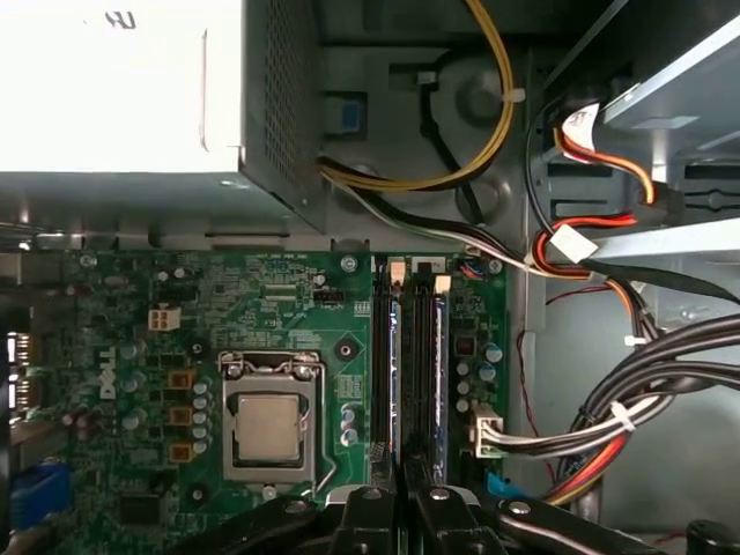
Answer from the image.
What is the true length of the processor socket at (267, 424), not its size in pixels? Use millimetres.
roughly 66 mm
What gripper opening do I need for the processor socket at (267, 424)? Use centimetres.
roughly 4.6 cm
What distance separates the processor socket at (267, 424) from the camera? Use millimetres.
roughly 227 mm
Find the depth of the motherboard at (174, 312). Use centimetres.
roughly 22.7 cm
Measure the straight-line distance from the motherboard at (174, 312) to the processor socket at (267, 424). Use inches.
roughly 2.9 in
